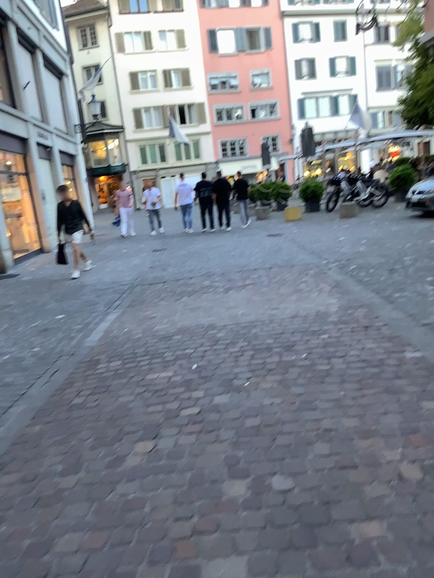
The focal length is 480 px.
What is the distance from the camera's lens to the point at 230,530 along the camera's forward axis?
1736 millimetres

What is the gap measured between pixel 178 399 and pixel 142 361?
896 mm

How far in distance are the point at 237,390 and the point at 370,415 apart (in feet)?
2.73

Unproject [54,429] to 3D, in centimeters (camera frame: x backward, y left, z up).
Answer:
(-280, 95, -86)

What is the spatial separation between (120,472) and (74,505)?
0.26m

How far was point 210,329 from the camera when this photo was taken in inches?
171

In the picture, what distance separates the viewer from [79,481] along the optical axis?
2.20 meters

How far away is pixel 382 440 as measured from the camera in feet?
7.24

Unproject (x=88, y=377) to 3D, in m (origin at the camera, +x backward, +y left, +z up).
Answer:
(-3.60, 0.96, -0.71)

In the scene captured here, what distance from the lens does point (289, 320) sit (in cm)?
434

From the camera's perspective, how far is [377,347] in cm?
347

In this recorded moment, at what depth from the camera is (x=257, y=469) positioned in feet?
6.86

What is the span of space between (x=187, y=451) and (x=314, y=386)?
3.13 feet

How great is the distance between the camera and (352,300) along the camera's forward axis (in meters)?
4.86

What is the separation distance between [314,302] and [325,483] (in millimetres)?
3056

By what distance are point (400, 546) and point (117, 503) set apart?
3.60ft

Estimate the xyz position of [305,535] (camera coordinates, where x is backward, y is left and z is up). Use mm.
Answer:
(-1670, -311, -881)

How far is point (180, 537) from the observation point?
174cm
